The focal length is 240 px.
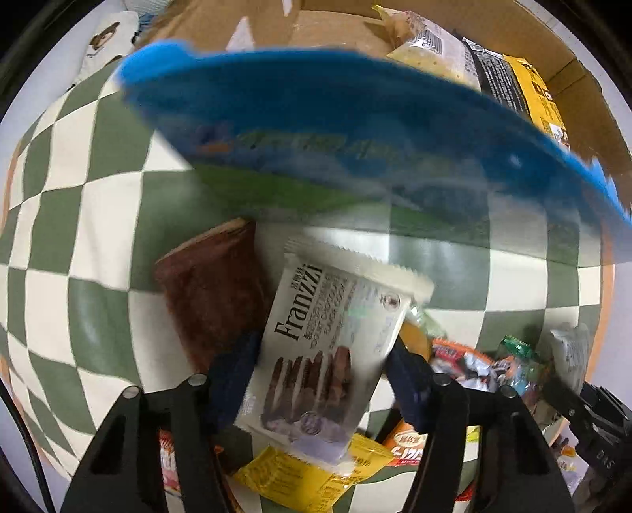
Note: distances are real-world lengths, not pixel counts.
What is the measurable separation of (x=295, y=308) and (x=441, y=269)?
8.6cm

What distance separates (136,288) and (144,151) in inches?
3.23

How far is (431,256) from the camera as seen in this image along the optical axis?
127 millimetres

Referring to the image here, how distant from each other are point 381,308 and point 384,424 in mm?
97

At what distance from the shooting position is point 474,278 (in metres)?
0.13

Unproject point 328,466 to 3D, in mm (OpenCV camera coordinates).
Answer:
(5, 96, 87)

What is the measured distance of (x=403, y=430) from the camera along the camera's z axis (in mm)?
122

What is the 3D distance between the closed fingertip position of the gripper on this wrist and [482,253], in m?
0.12

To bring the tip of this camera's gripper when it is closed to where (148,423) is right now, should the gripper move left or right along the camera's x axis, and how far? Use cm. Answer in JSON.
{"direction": "left", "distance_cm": 5.6}

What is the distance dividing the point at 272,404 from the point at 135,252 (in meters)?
0.11

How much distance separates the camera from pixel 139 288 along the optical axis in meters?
0.11

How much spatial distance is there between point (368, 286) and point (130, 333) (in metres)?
0.14

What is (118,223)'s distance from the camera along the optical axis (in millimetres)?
110

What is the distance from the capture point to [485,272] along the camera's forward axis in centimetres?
13.0

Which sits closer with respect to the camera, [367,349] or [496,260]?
[367,349]

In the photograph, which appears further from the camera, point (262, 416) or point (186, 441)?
point (262, 416)

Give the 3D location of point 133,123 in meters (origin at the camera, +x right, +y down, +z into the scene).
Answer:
(-0.114, -0.088, 0.098)

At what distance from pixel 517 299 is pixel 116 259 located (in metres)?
0.27

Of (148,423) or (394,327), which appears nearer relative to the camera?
(148,423)

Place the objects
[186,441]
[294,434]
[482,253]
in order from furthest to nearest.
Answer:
[482,253]
[294,434]
[186,441]

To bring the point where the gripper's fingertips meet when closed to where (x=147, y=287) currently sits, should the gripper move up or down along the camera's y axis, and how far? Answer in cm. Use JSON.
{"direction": "up", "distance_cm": 2.2}

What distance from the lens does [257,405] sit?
0.10 meters

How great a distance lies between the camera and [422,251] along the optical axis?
127mm

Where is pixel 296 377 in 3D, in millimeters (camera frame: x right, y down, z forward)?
(-9, 48, 97)

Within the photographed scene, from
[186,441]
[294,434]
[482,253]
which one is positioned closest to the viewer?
[186,441]

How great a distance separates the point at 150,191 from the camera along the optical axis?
0.12 m

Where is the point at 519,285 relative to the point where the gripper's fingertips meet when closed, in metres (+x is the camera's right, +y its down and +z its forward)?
(0.149, -0.020, 0.002)
